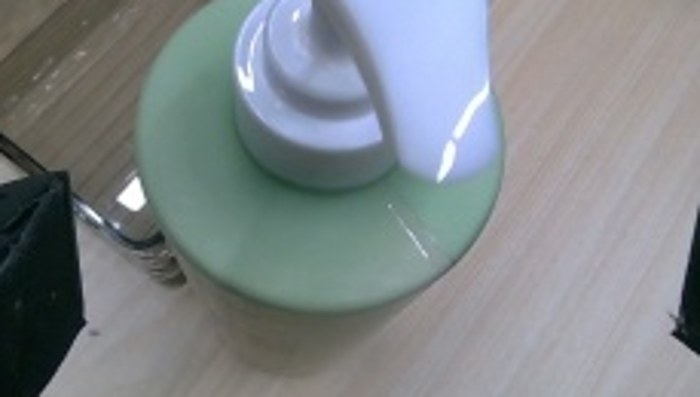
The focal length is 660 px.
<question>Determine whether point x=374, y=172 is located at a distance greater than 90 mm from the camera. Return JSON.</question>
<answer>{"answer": true}</answer>
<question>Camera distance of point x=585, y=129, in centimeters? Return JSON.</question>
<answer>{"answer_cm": 35.3}</answer>
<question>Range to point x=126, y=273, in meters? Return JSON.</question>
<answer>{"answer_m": 0.305}</answer>
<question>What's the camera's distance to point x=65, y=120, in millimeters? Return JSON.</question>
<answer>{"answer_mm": 324}</answer>
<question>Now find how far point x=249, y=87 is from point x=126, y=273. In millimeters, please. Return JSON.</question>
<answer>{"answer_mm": 217}</answer>
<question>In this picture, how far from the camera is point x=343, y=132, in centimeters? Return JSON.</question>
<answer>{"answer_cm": 11.3}</answer>
